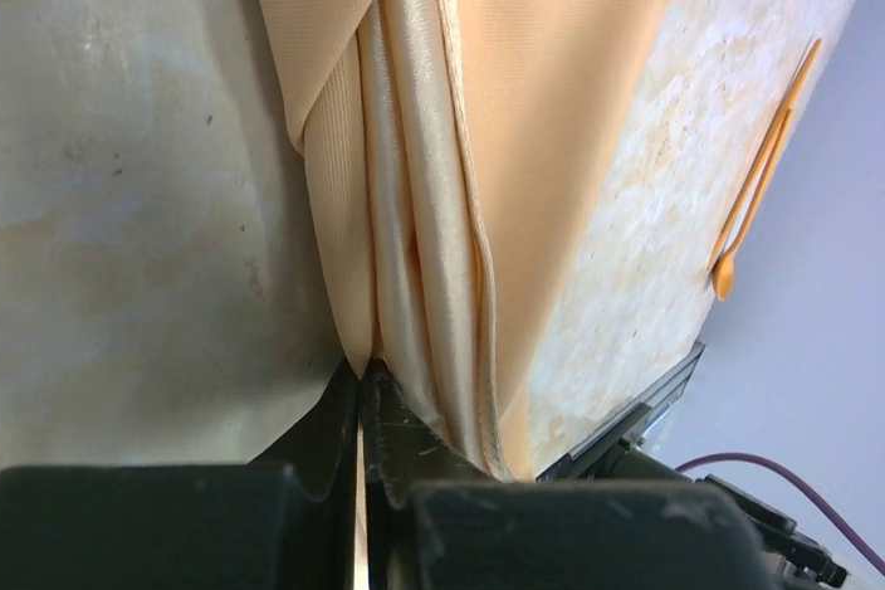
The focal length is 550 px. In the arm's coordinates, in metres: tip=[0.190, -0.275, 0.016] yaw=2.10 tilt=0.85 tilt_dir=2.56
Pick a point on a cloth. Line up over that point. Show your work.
Cloth: pixel (458, 97)
Where the gripper would land: (362, 372)
Error right in the image ≈ 0.014 m
Error up in the image ≈ 0.072 m
Image right, in the arm's axes = (cos(yaw), sin(yaw)) = (cos(2.10), sin(2.10)) = (-0.505, 0.863)
Image up, in the arm's axes = (-sin(yaw), cos(yaw)) = (-0.863, -0.505)
Move = error right × image right + error up × image up = 0.014 × (-0.505, 0.863) + 0.072 × (-0.863, -0.505) = (-0.069, -0.024) m
Goal = tip + move = (0.190, -0.275) + (-0.069, -0.024) = (0.121, -0.299) m
Length of the move = √((-0.069)² + (-0.024)²) = 0.073 m
Lined up already (within 0.02 m)? 0.073 ≥ 0.02, so no
